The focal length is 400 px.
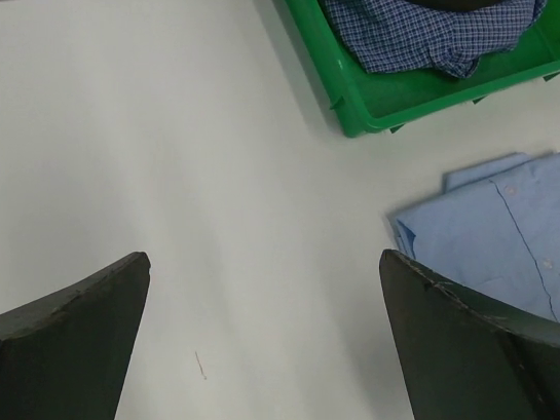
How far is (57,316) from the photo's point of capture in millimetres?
84

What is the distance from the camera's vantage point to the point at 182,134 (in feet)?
1.259

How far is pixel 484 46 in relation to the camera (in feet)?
1.510

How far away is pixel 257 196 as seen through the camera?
0.389 meters

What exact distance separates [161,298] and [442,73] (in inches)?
15.87

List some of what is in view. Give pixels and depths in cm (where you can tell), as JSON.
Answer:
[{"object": "checked shirt", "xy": [419, 26], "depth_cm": 43.7}, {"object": "green tray", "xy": [399, 103]}]

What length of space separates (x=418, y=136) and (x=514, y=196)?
132 mm

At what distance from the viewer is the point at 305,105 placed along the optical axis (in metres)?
0.427

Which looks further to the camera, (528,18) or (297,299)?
(528,18)

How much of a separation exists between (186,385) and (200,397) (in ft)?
0.054

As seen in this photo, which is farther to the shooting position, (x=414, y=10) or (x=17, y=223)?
(x=414, y=10)

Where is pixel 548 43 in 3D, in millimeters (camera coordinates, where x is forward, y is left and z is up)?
(532, -353, 219)

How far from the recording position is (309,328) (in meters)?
0.377

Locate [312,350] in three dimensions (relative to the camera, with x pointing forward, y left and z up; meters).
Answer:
(0.373, -0.031, -0.130)

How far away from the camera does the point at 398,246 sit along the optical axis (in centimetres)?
41.9

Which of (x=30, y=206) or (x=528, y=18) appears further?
(x=528, y=18)

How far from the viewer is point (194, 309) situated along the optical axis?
35.2cm

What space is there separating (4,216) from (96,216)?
0.239 ft
